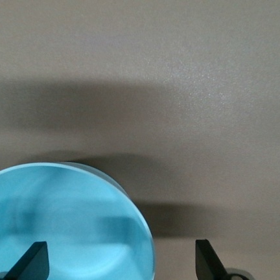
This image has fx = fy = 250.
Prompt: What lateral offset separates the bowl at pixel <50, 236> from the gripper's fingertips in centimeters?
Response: left: 5.6 cm

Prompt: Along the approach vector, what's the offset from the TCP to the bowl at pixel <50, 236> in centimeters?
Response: 2.5 cm

